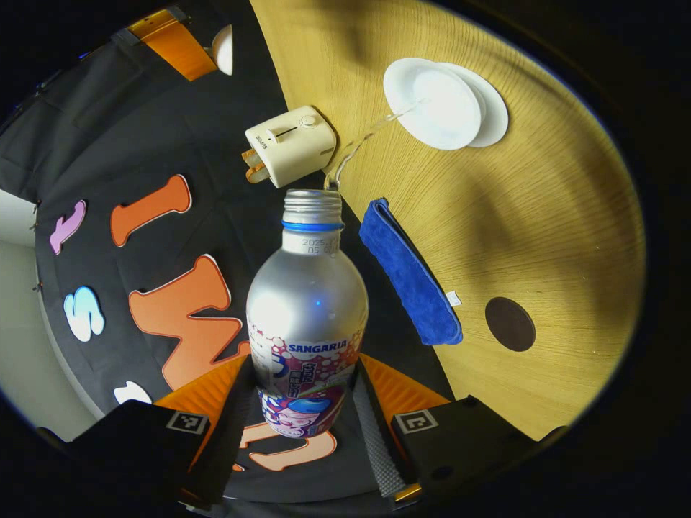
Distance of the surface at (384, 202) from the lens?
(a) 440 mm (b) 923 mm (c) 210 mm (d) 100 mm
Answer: a
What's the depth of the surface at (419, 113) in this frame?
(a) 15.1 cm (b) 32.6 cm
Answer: a
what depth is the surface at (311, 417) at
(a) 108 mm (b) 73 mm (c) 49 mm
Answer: a
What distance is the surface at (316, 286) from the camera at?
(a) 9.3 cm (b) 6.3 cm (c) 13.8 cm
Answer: a
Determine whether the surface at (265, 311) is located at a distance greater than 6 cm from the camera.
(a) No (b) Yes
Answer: b
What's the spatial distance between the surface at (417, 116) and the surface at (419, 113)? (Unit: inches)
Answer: 0.2 in
